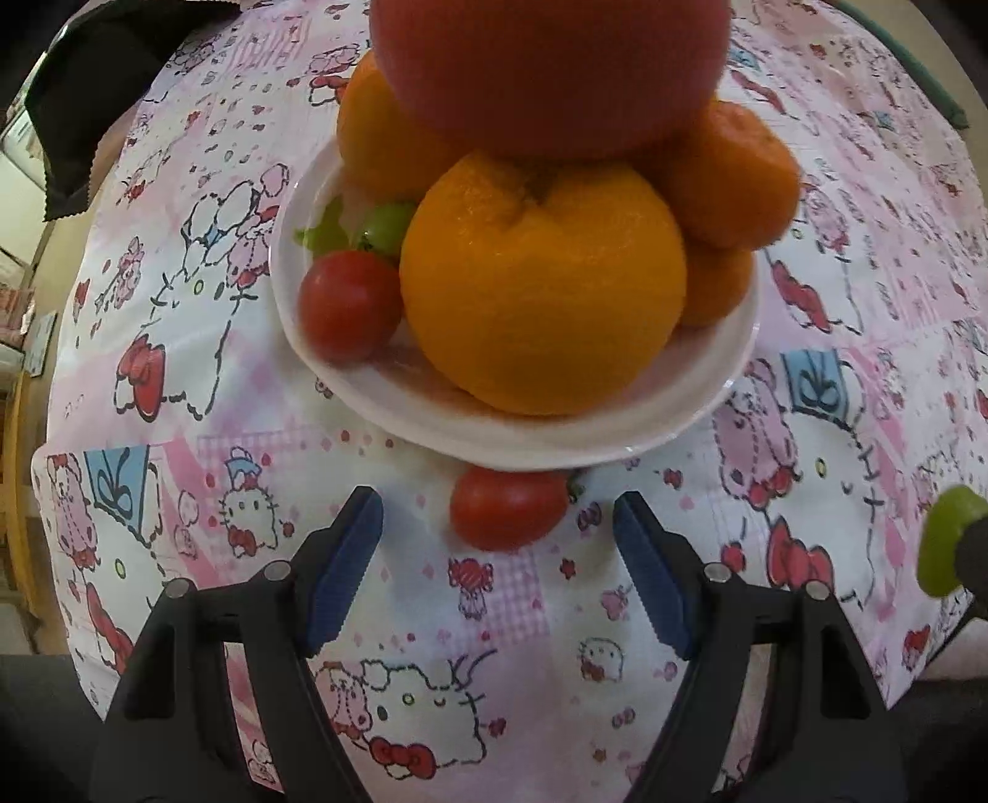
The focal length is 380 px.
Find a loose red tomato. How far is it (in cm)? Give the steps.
Position in the image: (508, 505)
Edges: (449, 507), (565, 513)
Apparent size = sqrt((565 - 449)**2 + (513 - 507)**2) = 116 px
Real size ~ 3.4 cm
Distance = focal length * real size / apparent size = 380 * 3.4 / 116 = 11.1 cm
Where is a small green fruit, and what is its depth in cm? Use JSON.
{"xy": [386, 226], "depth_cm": 11.6}
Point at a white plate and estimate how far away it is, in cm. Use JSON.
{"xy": [618, 436], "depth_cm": 10.5}
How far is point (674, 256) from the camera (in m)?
0.08
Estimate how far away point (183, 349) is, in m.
0.12
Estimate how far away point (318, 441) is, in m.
0.12
